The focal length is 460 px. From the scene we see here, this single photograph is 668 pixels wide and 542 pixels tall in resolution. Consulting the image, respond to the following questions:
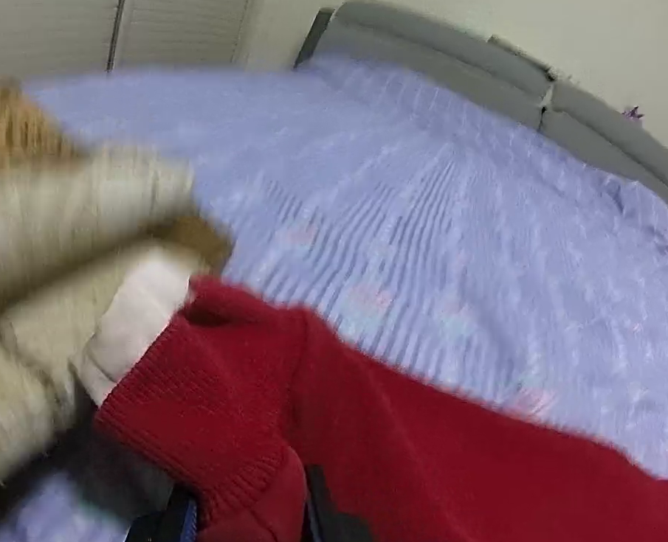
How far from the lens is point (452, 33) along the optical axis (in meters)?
1.62

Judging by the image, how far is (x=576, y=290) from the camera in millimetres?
379

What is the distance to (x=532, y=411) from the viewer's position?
0.20m

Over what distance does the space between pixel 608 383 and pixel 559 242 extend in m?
0.30

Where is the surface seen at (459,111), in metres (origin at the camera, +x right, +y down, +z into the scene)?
(0.397, -0.500, 1.318)

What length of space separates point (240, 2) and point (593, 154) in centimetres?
161.2

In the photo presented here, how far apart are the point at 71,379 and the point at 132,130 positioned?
34.0cm

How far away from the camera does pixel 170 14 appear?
4.730 feet

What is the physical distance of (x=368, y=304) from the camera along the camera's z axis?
0.748ft

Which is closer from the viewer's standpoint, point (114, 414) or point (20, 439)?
point (20, 439)

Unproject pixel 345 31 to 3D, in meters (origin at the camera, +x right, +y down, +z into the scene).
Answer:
(0.088, -0.976, 1.667)

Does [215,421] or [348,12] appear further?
[348,12]

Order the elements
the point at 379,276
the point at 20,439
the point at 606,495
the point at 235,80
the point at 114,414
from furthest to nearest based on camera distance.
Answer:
the point at 235,80
the point at 379,276
the point at 606,495
the point at 114,414
the point at 20,439

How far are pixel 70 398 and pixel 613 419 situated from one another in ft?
0.89

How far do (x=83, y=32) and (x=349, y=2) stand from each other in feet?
3.57

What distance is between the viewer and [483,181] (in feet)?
2.11

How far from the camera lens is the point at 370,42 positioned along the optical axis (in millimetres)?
1637

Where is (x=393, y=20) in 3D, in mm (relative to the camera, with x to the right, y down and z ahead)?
(282, -1029, 1649)

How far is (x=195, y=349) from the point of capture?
0.11 m

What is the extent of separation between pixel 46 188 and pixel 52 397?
0.183 ft

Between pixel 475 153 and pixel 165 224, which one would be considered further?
pixel 475 153

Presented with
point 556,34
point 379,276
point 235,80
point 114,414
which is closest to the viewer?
point 114,414

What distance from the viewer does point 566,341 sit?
0.916 feet
